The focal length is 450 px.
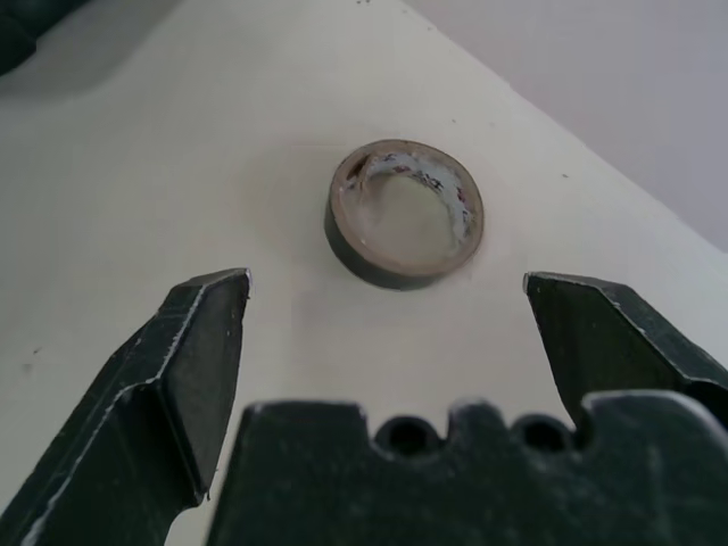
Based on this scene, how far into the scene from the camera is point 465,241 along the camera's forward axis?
0.504ft

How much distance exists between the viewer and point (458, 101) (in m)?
0.19

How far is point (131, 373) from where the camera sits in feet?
0.19

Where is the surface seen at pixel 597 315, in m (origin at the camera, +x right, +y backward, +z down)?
(0.040, -0.077, 0.008)

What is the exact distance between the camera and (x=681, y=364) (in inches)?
2.38

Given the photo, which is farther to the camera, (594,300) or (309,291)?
(309,291)

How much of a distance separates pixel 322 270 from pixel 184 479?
9.1 centimetres

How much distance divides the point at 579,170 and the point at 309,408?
180 mm

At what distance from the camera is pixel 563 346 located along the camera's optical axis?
90 millimetres

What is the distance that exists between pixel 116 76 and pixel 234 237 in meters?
0.07

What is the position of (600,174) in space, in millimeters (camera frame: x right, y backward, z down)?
(102, -194, -41)

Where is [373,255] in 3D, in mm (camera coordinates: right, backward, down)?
(3, -145, -4)

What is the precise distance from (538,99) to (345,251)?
12.0 centimetres

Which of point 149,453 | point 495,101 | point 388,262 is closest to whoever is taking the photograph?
point 149,453

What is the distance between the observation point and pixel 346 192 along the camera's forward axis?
148mm

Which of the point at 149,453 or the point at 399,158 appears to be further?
the point at 399,158

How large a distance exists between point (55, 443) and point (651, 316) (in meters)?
0.09

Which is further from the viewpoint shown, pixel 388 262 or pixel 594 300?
pixel 388 262

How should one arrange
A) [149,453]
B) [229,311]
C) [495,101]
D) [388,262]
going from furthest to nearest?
[495,101] → [388,262] → [229,311] → [149,453]

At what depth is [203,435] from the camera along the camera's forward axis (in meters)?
0.07

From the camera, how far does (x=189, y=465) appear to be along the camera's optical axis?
0.07 meters

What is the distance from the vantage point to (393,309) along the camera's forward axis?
6.00 inches

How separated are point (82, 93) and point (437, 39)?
141 millimetres
